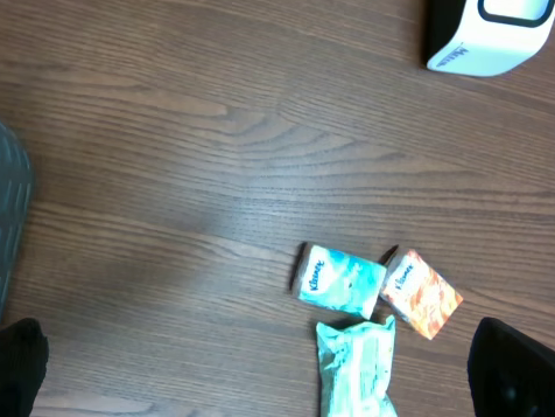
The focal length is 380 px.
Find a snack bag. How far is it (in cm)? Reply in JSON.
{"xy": [355, 348], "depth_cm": 34.8}
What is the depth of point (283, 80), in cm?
36.7
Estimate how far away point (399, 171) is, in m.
0.384
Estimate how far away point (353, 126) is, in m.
0.377
